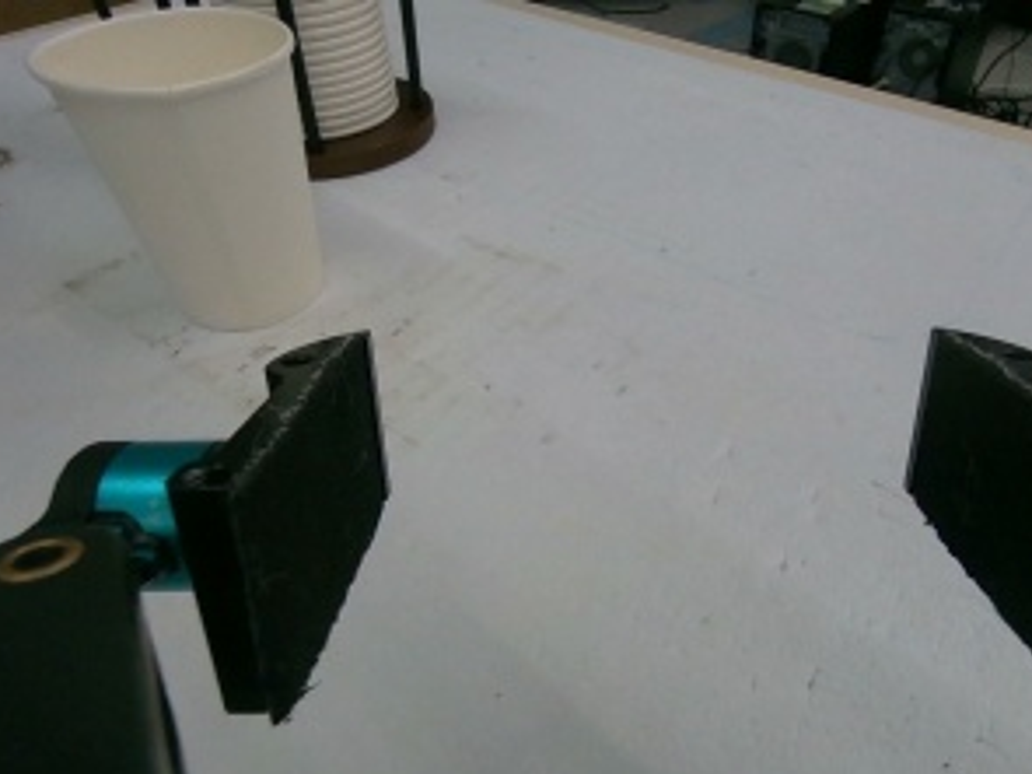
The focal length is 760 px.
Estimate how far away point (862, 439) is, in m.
0.237
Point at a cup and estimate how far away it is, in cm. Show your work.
Position in the image: (225, 239)
Edge pixels: (125, 206), (296, 97)
Size in the image = √((296 − 125)² + (206 − 97)²) = 203 px
Real size ≈ 6.5 cm
Distance from the camera = focal length × real size / size in the image = 760 × 6.5 / 203 = 24.3 cm
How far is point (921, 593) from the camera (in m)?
0.197
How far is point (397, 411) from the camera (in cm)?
24.6
